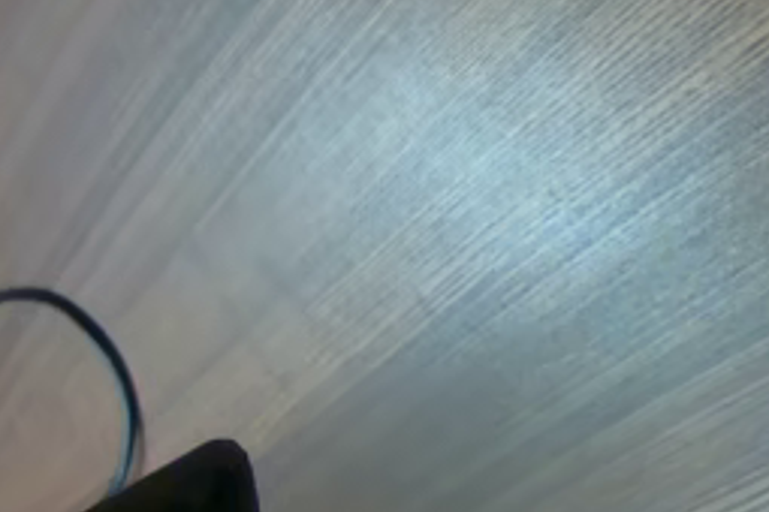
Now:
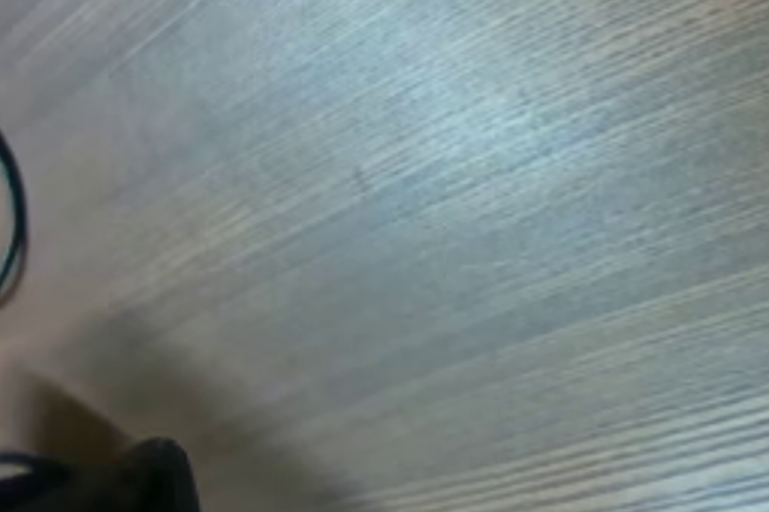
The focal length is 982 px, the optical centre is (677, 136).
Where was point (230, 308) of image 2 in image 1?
[334, 451]
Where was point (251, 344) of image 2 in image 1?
[360, 481]
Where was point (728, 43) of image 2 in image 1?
[731, 105]
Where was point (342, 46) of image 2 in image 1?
[381, 184]
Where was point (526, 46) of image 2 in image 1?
[546, 148]
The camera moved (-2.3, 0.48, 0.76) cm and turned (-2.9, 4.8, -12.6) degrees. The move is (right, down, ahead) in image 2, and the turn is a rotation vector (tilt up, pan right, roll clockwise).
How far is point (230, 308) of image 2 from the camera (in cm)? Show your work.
Match in image 1: (334, 451)
Lens distortion: small
Without the rotation = (334, 451) rotated by (2.9, -4.8, 12.6) degrees = (187, 315)
Shift in x = 187 − 230 = -43 px
Pixels from centre = 187 − 677 = -490 px
Depth = (focal length × move right − pixels from centre × move ahead) ÷ shift = (982 × (-2.3) − (-490) × 0.76) ÷ (-43) = (-2258.6 − (-372.4)) ÷ (-43) = -1886.2 ÷ (-43) = 43.9 cm
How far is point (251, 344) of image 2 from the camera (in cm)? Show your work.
Match in image 1: (360, 481)
Lens distortion: small
Without the rotation = (360, 481) rotated by (2.9, -4.8, 12.6) degrees = (208, 350)
Shift in x = 208 − 251 = -43 px
Pixels from centre = 208 − 677 = -469 px
Depth = (focal length × move right − pixels from centre × move ahead) ÷ shift = (982 × (-2.3) − (-469) × 0.76) ÷ (-43) = (-2258.6 − (-356.44)) ÷ (-43) = -1902.16 ÷ (-43) = 44.2 cm
